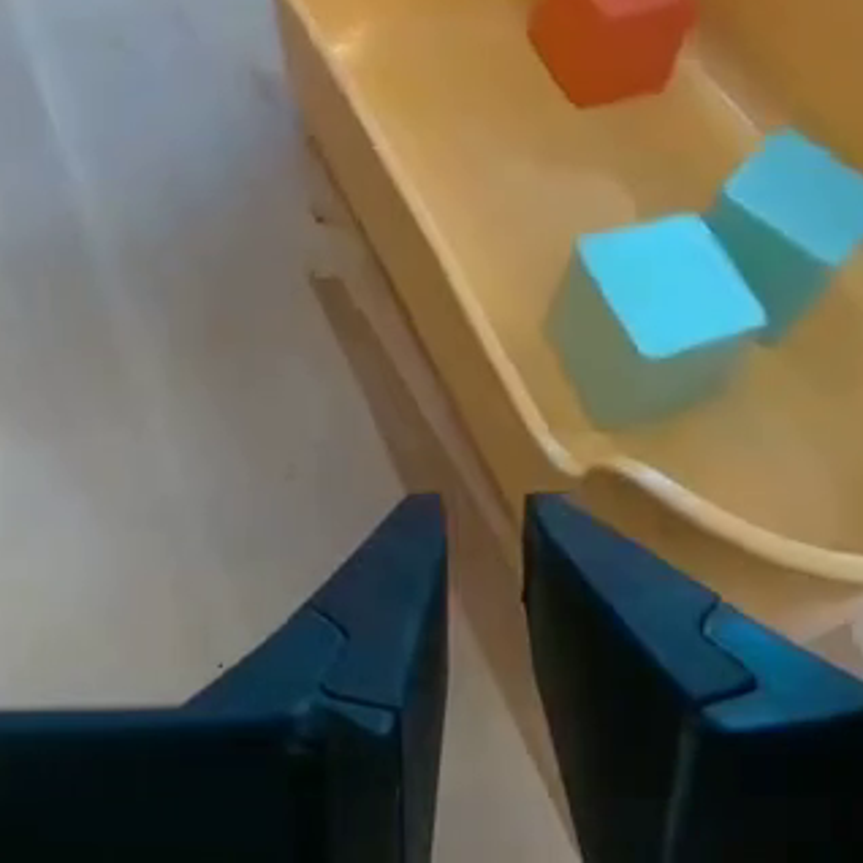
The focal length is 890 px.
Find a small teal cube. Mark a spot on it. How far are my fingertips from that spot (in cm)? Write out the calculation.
Where the fingertips would meet: pixel (503, 528), depth ≈ 10.9 cm
Small teal cube: pixel (658, 316), depth ≈ 17.4 cm
Forward = object depth - fingertip depth = 17.4 - 10.9 = 6.5 cm
Right of the fingertips ≈ 3.7 cm
Down from the fingertips ≈ -3.1 cm
Straight-line distance = √(forward² + right² + down²) = √(6.5² + 3.7² + (-3.1)²) = 8.1 cm
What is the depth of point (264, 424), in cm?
19.1
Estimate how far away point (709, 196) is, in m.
0.235
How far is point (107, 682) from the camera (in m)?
0.161
